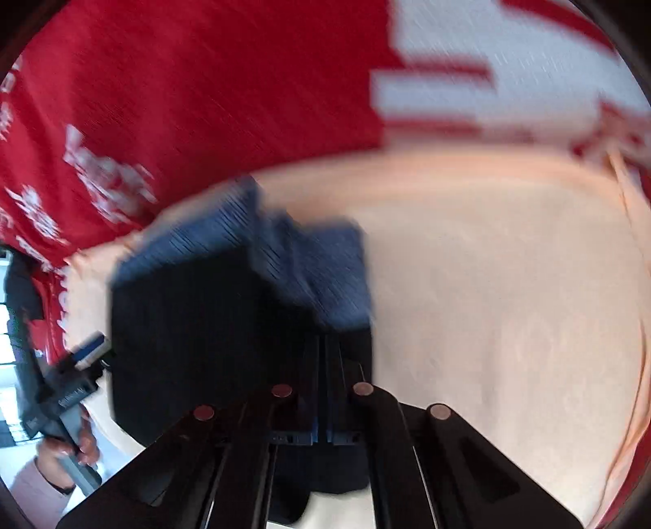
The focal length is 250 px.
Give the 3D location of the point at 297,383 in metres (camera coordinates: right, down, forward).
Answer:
(-0.009, 0.037, 0.081)

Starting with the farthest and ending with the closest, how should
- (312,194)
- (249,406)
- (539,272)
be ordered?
(312,194)
(539,272)
(249,406)

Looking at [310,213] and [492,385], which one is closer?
[492,385]

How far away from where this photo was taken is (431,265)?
0.135 meters

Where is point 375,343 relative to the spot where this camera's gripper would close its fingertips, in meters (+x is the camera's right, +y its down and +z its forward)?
(0.029, 0.003, 0.013)

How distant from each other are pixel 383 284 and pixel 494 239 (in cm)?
7.4

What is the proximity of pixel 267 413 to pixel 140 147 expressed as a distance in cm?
18.4

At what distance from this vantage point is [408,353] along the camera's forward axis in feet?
0.442

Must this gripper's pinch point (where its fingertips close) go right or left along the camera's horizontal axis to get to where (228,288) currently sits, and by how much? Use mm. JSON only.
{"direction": "left", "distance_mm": 52}

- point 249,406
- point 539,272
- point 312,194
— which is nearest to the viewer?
point 249,406

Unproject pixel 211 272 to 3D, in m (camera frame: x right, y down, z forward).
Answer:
(-0.063, -0.002, 0.131)

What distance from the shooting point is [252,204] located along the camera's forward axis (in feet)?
0.370

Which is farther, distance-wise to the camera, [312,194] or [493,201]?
[312,194]

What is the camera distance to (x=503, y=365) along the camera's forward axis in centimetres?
11.0

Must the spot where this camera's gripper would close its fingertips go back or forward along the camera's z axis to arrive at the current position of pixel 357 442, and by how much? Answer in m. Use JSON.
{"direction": "back", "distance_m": 0.066}

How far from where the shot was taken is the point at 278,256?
0.388 ft

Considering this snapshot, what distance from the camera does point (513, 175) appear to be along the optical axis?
0.113 meters

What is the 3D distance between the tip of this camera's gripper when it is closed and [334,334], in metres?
0.017

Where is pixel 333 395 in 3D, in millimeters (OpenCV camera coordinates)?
(3, 40, 76)

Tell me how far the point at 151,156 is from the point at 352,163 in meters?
0.146

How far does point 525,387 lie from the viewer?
101 millimetres

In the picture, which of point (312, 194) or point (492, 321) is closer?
point (492, 321)

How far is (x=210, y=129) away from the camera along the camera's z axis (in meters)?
0.122

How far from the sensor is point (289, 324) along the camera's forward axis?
119 mm

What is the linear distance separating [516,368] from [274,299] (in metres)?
0.143

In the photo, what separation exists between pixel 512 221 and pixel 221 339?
0.181 m
